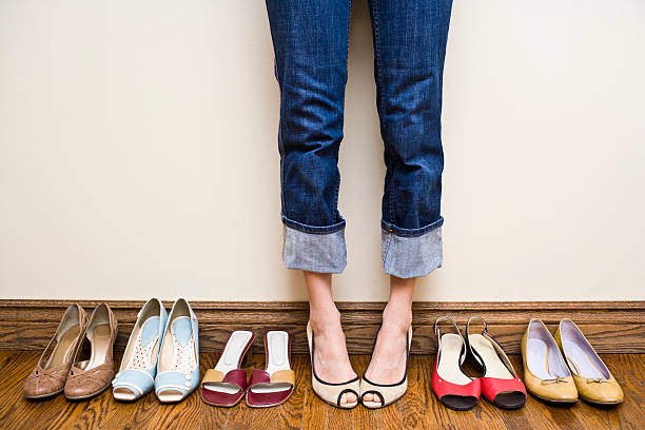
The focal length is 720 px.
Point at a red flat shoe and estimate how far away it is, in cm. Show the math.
Position in the image: (452, 372)
Edge pixels: (442, 316), (461, 410)
Size in the image = √((461 - 442)² + (410 - 316)²) = 96 px
True size ≈ 17.4 cm
Depth = focal length · true size / size in the image = 720 · 17.4 / 96 = 130.5 cm
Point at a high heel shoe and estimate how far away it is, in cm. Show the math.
Position in the image: (178, 355)
Edge pixels: (173, 402), (184, 300)
Size in the image = √((184 - 173)² + (402 - 300)²) = 103 px
True size ≈ 19.0 cm
Depth = focal length · true size / size in the image = 720 · 19.0 / 103 = 132.8 cm
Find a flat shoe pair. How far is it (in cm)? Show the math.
Position in the image: (566, 366)
Edge pixels: (523, 336), (619, 403)
Size in the image = √((619 - 523)² + (403 - 336)²) = 117 px
True size ≈ 21.6 cm
Depth = focal length · true size / size in the image = 720 · 21.6 / 117 = 132.9 cm
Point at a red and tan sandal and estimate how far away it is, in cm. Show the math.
Position in the image: (495, 370)
Edge pixels: (469, 318), (514, 408)
Size in the image = √((514 - 469)² + (408 - 318)²) = 101 px
True size ≈ 18.2 cm
Depth = focal length · true size / size in the image = 720 · 18.2 / 101 = 129.7 cm
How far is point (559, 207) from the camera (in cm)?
140.3
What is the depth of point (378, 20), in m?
1.214
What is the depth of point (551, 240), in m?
1.418
